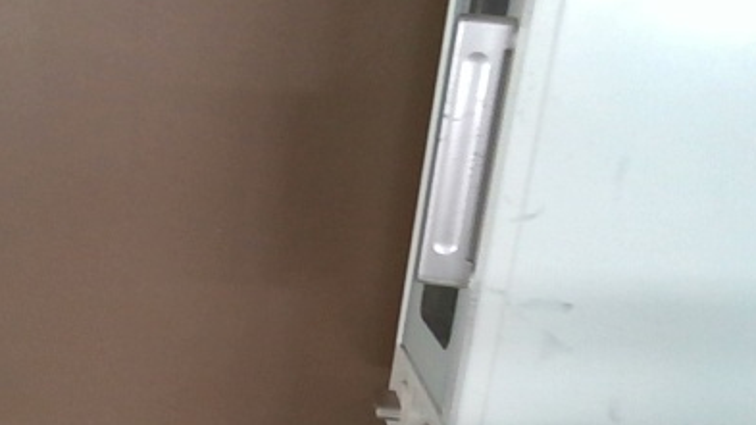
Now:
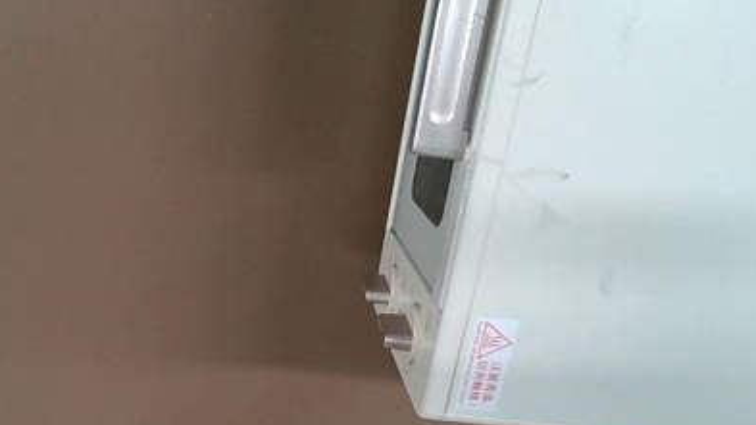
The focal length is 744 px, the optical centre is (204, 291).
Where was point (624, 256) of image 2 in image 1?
[631, 384]
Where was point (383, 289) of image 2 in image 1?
[394, 405]
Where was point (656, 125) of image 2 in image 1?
[655, 258]
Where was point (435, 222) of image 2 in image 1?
[443, 344]
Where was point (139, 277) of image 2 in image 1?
[152, 388]
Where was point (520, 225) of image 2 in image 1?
[526, 353]
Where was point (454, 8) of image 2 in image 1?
[454, 147]
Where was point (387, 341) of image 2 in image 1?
out of view
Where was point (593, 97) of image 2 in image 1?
[591, 231]
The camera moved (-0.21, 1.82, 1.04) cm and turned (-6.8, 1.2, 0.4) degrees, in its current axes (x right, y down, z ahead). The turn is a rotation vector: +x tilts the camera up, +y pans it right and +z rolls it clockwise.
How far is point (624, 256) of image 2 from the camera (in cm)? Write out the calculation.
Same point in image 1: (631, 384)
Lens distortion: small
Without the rotation = (631, 384) rotated by (6.8, -1.2, -0.4) degrees = (608, 292)
Parallax in y = 292 - 256 = 36 px
Pixels from centre = 292 - 291 = 1 px
Depth = (focal length × move down - pixels from centre × move ahead) / parallax = (744 × 1.82 - 1 × 1.04) / 36 = (1354.08 - 1.04) / 36 = 1353.04 / 36 = 37.6 cm
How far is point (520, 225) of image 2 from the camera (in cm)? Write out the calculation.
Same point in image 1: (526, 353)
Lens distortion: small
Without the rotation = (526, 353) rotated by (6.8, -1.2, -0.4) degrees = (507, 262)
Parallax in y = 262 - 225 = 37 px
Pixels from centre = 262 - 291 = -29 px
Depth = (focal length × move down - pixels from centre × move ahead) / parallax = (744 × 1.82 - (-29) × 1.04) / 37 = (1354.08 - (-30.16)) / 37 = 1384.24 / 37 = 37.4 cm
